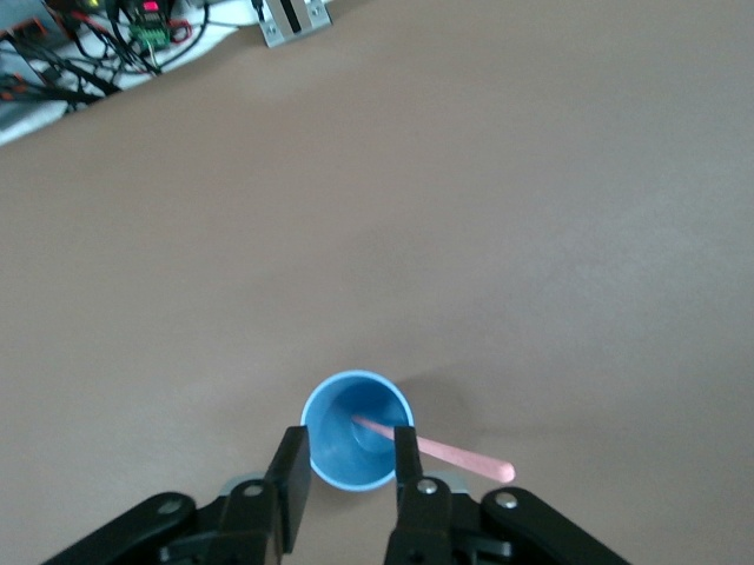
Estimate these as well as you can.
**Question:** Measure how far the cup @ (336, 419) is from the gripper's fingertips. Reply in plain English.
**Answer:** 22.2 cm away.

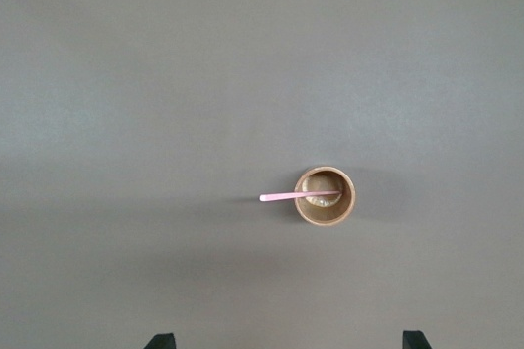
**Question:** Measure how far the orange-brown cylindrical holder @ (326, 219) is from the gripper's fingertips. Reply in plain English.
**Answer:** 42.1 cm away.

